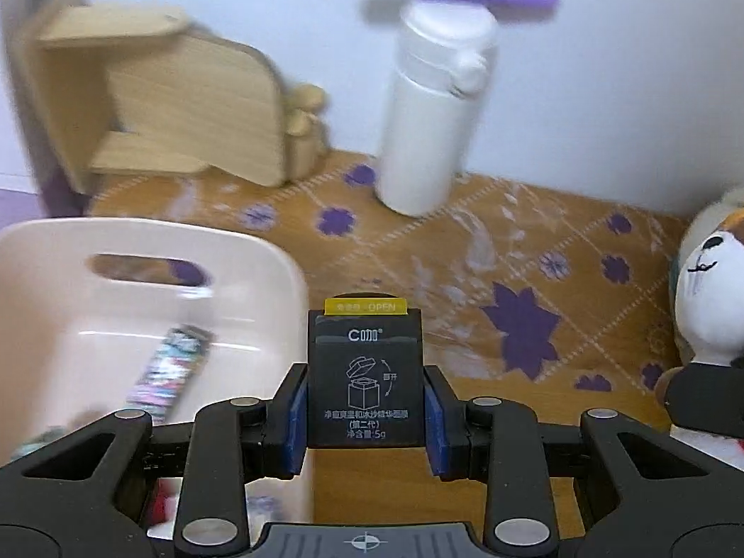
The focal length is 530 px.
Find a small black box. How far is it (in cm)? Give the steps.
Location: (367, 380)
Edge pixels: (366, 294), (366, 448)
Span in pixels = 448 - 294 = 154 px
True span ≈ 3.9 cm
Distance from the camera = focal length · true span / span in pixels = 530 · 3.9 / 154 = 13.4 cm
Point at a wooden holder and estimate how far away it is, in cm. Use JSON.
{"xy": [177, 107], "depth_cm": 39.2}
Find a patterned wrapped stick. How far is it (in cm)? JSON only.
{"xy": [170, 373], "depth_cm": 31.4}
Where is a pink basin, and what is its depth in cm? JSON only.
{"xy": [14, 284], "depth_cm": 27.4}
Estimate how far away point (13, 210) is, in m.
0.421
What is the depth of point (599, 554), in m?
0.053
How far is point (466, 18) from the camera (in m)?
0.302
